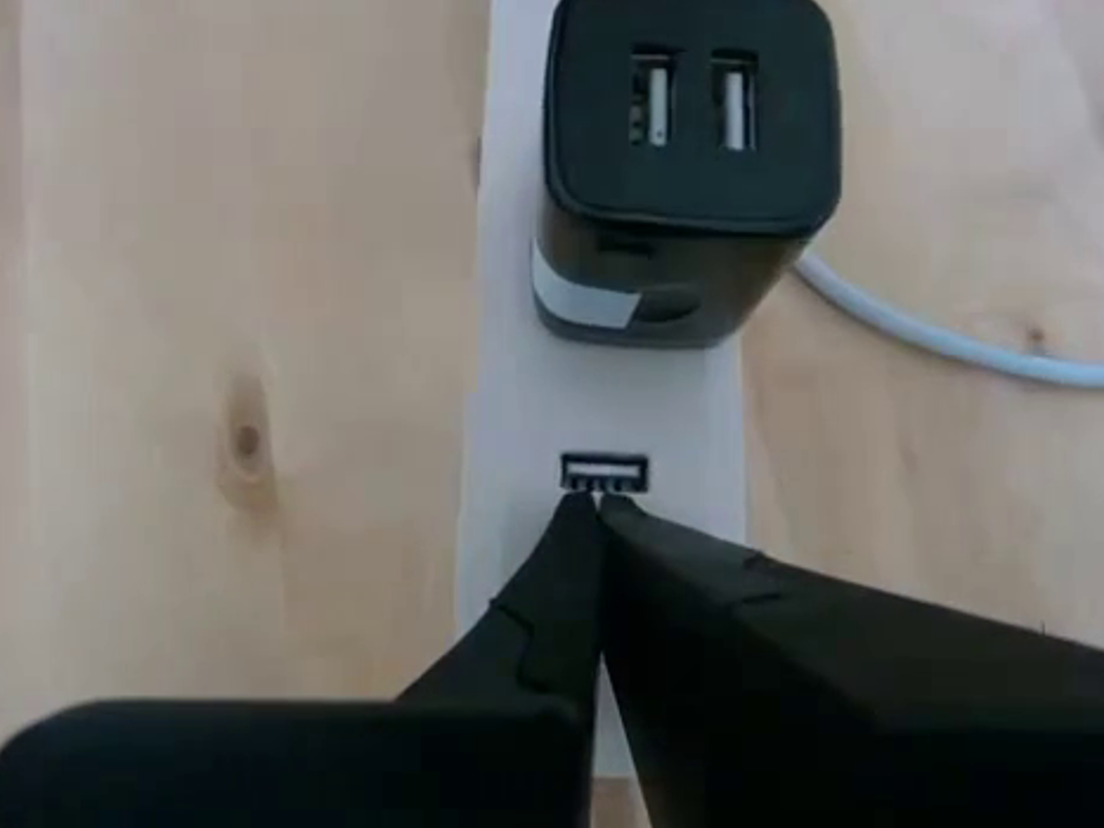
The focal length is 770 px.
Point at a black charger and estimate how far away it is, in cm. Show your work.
Location: (686, 143)
Opposite edges: (545, 152), (840, 175)
Size in pixels = √((840 − 545)² + (175 − 152)²) = 296 px
Real size ≈ 3.3 cm
Distance = focal length × real size / size in pixels = 770 × 3.3 / 296 = 8.6 cm
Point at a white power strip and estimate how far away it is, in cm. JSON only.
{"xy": [599, 483], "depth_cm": 11.3}
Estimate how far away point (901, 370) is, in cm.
16.5
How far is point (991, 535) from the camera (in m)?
0.157
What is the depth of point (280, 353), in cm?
16.6
